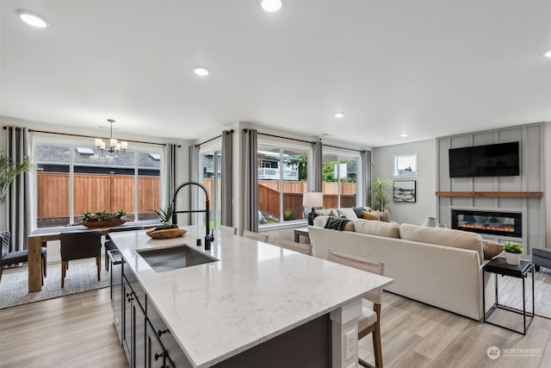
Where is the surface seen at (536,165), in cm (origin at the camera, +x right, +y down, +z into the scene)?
(488, -35, 478)

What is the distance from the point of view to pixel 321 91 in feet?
10.8

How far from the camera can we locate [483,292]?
2.58 m

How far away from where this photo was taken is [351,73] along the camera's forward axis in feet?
9.07

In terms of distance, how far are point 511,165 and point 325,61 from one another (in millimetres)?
4921

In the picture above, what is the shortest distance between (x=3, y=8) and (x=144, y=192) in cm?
470

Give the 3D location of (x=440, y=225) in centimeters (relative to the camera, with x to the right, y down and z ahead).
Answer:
(271, 68, 421)

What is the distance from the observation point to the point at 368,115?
4379mm

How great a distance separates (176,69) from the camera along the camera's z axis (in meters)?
2.65

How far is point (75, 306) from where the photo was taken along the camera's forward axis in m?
2.99

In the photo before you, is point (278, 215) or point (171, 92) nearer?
point (171, 92)

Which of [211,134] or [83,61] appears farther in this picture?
[211,134]

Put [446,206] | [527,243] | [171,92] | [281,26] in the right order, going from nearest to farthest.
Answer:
[281,26] < [171,92] < [527,243] < [446,206]

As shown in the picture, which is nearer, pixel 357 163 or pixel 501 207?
pixel 501 207

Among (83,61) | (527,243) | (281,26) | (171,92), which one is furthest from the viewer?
(527,243)

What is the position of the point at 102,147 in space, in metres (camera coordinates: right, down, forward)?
(-2.90, -0.60, 4.27)

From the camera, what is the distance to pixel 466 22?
1.93 meters

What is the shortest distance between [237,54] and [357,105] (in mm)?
2153

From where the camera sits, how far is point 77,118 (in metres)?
4.38

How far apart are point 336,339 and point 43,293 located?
404cm

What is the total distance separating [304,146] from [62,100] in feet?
14.1

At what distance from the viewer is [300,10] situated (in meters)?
1.80

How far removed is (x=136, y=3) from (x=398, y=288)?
375 cm
